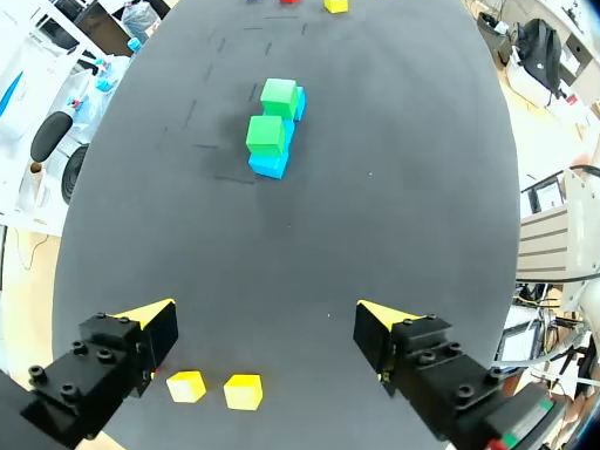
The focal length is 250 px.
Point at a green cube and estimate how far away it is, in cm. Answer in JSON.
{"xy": [265, 141], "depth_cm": 21.0}
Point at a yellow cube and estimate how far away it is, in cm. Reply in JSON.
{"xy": [244, 390], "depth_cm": 19.4}
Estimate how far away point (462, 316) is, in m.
0.185
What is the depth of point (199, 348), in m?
0.244
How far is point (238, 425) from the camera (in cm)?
21.4
